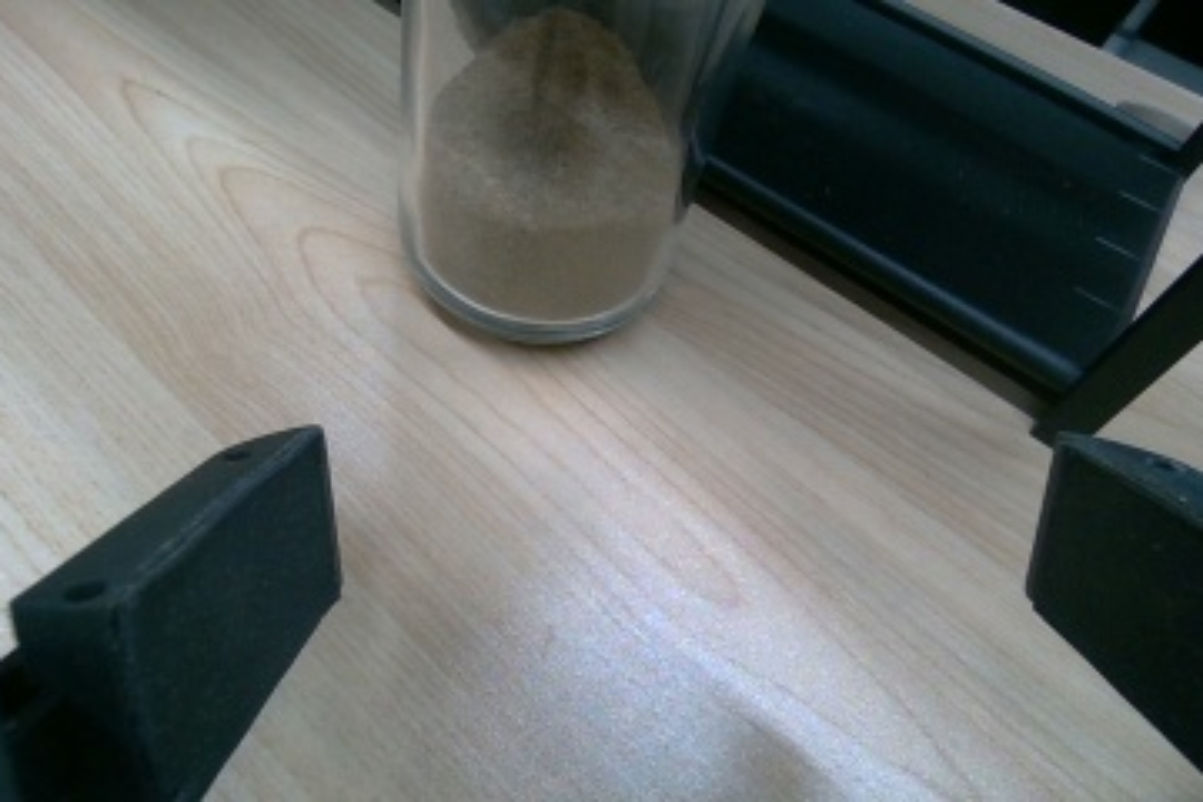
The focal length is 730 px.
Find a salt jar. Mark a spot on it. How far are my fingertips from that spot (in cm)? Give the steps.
Where the fingertips would meet: at (673, 456), depth ≈ 11.2 cm
Salt jar: at (563, 91), depth ≈ 11.5 cm
Ahead = object depth − fingertip depth = 11.5 − 11.2 = 0.3 cm
Right of the fingertips ≈ -1.7 cm
Down from the fingertips ≈ -5.8 cm
Total distance = √(ahead² + right² + down²) = √(0.3² + (-1.7)² + (-5.8)²) = 6.1 cm
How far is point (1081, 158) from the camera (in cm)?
27.0
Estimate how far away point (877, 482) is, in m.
0.155
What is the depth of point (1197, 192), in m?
0.307
